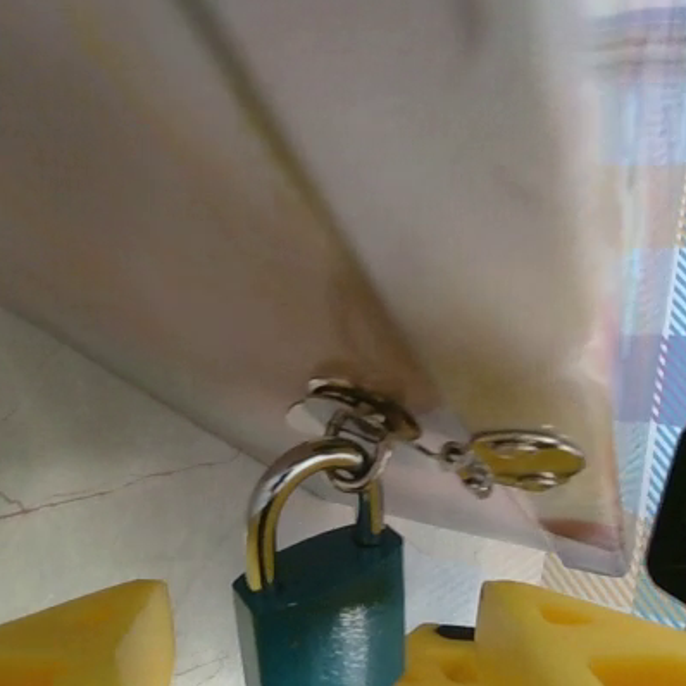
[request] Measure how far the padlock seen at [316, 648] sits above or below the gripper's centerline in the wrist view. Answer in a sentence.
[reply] Move 0.4 centimeters down.
